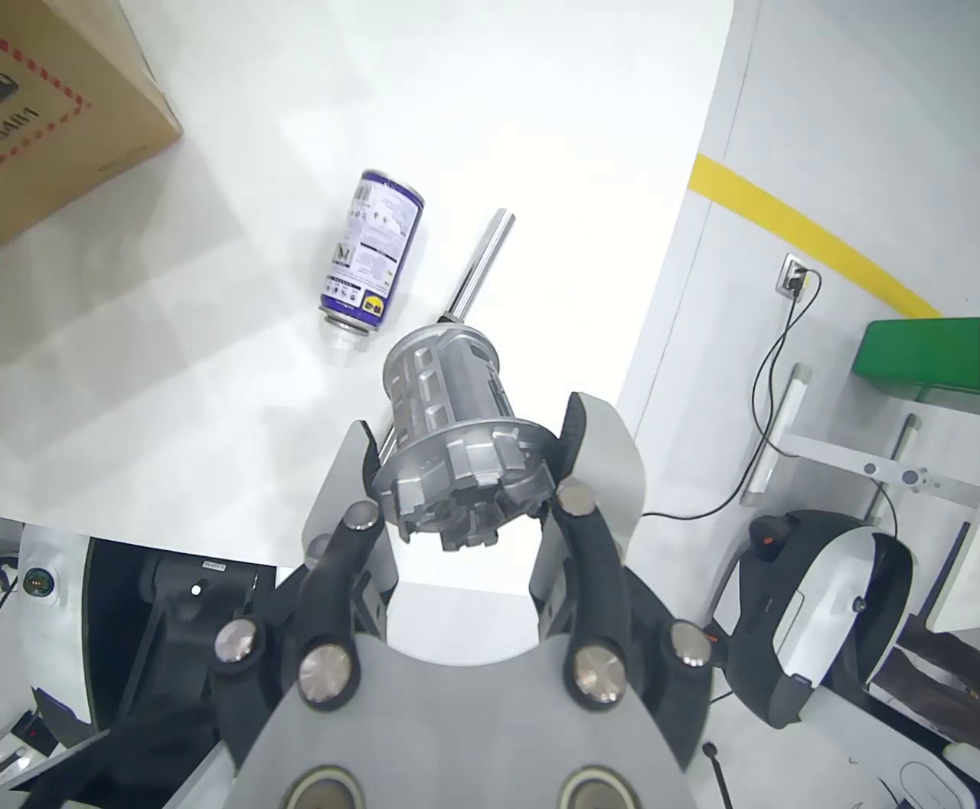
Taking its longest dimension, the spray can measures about 0.101 m.
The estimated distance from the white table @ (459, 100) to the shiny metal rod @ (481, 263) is 0.126 m.
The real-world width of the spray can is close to 0.044 m.
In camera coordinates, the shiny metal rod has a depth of 0.292 m.
